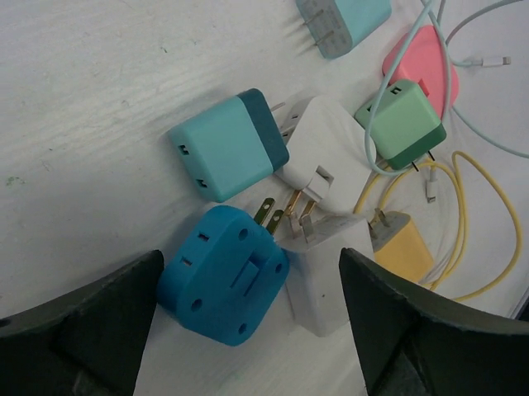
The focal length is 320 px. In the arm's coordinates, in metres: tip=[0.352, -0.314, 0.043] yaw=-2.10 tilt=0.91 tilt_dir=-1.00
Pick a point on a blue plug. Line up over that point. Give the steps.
Blue plug: pixel (219, 286)
Where the gripper would land: (246, 251)
Error right in the image ~ -0.015 m
Error up in the image ~ -0.014 m
Image right, in the arm's axes = (cos(yaw), sin(yaw)) = (cos(-2.10), sin(-2.10)) = (-0.505, -0.863)
Image up, in the arm's axes = (-sin(yaw), cos(yaw)) = (0.863, -0.505)
Move = error right * image right + error up * image up = -0.015 * (-0.505, -0.863) + (-0.014) * (0.863, -0.505) = (-0.005, 0.020) m
Goal = tip + move = (0.352, -0.314) + (-0.005, 0.020) = (0.347, -0.294) m
Distance to move = sqrt((-0.005)**2 + 0.020**2) = 0.021 m
Lined up before the move (within 0.02 m)? 0.021 >= 0.02, so no
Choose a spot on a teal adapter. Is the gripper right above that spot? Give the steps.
Teal adapter: pixel (230, 146)
Where the gripper would land: (246, 251)
Error right in the image ~ -0.008 m
Error up in the image ~ 0.050 m
Image right, in the arm's axes = (cos(yaw), sin(yaw)) = (cos(-2.10), sin(-2.10)) = (-0.505, -0.863)
Image up, in the arm's axes = (-sin(yaw), cos(yaw)) = (0.863, -0.505)
Move = error right * image right + error up * image up = -0.008 * (-0.505, -0.863) + 0.050 * (0.863, -0.505) = (0.047, -0.018) m
Goal = tip + move = (0.352, -0.314) + (0.047, -0.018) = (0.399, -0.332) m
Distance to move = sqrt(0.047**2 + (-0.018)**2) = 0.050 m
Lined up (within 0.02 m)? 0.050 >= 0.02, so no
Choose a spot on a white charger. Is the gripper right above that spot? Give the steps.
White charger: pixel (327, 167)
Where the gripper would land: (246, 251)
Error right in the image ~ 0.060 m
Error up in the image ~ 0.042 m
Image right, in the arm's axes = (cos(yaw), sin(yaw)) = (cos(-2.10), sin(-2.10)) = (-0.505, -0.863)
Image up, in the arm's axes = (-sin(yaw), cos(yaw)) = (0.863, -0.505)
Move = error right * image right + error up * image up = 0.060 * (-0.505, -0.863) + 0.042 * (0.863, -0.505) = (0.006, -0.073) m
Goal = tip + move = (0.352, -0.314) + (0.006, -0.073) = (0.358, -0.387) m
Distance to move = sqrt(0.006**2 + (-0.073)**2) = 0.073 m
Lined up (within 0.02 m)? 0.073 >= 0.02, so no
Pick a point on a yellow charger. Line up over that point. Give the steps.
Yellow charger: pixel (399, 247)
Where the gripper would land: (246, 251)
Error right in the image ~ 0.111 m
Error up in the image ~ -0.010 m
Image right, in the arm's axes = (cos(yaw), sin(yaw)) = (cos(-2.10), sin(-2.10)) = (-0.505, -0.863)
Image up, in the arm's axes = (-sin(yaw), cos(yaw)) = (0.863, -0.505)
Move = error right * image right + error up * image up = 0.111 * (-0.505, -0.863) + (-0.010) * (0.863, -0.505) = (-0.065, -0.091) m
Goal = tip + move = (0.352, -0.314) + (-0.065, -0.091) = (0.287, -0.405) m
Distance to move = sqrt((-0.065)**2 + (-0.091)**2) = 0.112 m
Lined up before the move (within 0.02 m)? 0.112 >= 0.02, so no
